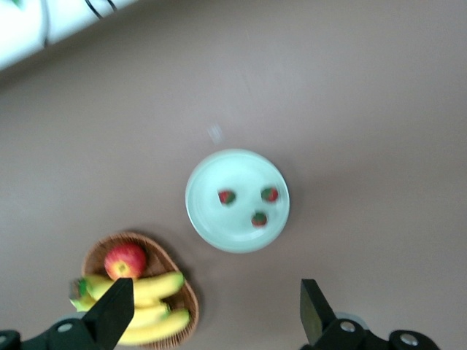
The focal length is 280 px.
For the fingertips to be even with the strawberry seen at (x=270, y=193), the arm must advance 37.2 cm.
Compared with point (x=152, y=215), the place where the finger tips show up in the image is lower.
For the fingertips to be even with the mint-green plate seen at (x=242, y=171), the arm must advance 39.3 cm.
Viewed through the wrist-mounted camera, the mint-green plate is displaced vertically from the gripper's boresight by 4.1 cm up.
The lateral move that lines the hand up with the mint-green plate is 2.3 cm to the right.
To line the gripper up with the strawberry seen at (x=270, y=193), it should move 7.5 cm to the right and 0.1 cm up.
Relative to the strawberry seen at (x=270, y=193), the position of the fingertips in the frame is lower.
